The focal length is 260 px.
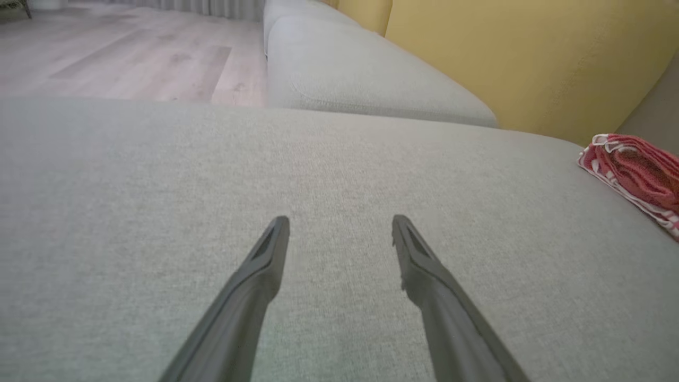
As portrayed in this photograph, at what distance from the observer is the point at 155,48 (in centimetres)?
163.9

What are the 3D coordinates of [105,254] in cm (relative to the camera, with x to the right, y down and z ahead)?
(-13.4, 3.0, 14.4)

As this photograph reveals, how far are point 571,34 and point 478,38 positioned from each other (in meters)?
0.294

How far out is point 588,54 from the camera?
0.531m

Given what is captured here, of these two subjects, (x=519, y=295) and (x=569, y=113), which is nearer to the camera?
(x=519, y=295)

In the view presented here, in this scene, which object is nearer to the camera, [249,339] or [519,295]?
[249,339]

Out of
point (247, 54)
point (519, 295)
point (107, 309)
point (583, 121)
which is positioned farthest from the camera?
point (247, 54)

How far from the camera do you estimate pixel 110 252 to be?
146 mm

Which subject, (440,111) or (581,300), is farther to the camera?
(440,111)

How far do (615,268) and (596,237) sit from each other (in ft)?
0.116

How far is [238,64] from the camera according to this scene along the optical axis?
5.438 feet

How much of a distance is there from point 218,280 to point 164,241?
4.6cm

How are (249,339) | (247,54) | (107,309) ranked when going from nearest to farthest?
(249,339)
(107,309)
(247,54)

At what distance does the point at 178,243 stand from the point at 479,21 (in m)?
1.017

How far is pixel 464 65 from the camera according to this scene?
844 mm

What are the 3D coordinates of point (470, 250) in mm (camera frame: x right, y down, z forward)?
(100, 37, 196)

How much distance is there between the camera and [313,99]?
528mm

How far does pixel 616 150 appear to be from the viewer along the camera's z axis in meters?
0.329

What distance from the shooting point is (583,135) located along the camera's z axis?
0.658m

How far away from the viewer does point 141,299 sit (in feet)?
0.430

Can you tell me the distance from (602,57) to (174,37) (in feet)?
8.022

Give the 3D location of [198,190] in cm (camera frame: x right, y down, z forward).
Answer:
(-10.5, -0.9, 19.3)

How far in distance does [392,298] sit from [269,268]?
0.103m
